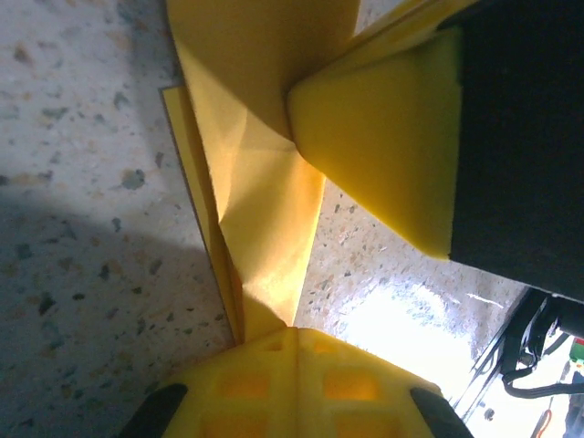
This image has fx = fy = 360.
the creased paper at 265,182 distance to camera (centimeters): 7.3
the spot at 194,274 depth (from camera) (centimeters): 7.0
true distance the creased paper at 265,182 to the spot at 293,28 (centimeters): 3.0
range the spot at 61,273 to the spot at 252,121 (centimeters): 4.1
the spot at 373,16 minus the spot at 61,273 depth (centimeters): 3.0
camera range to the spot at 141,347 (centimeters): 6.6
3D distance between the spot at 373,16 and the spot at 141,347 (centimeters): 8.9
